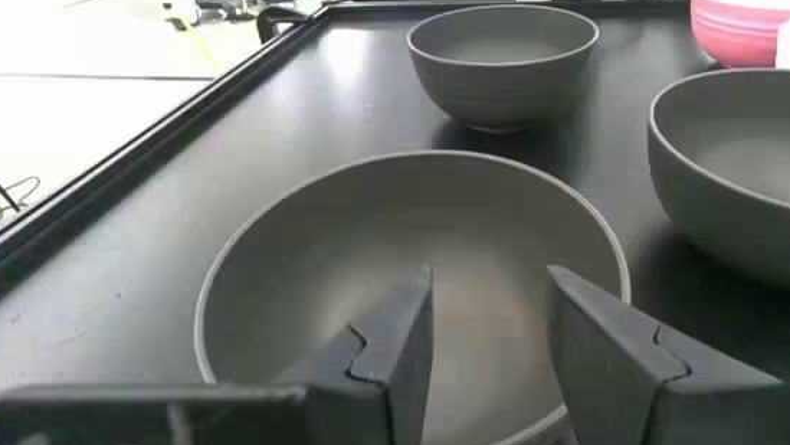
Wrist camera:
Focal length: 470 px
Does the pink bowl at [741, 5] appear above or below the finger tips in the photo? above
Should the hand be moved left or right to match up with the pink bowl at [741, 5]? right
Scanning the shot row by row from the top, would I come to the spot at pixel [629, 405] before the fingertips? no
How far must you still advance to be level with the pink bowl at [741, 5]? roughly 342 millimeters
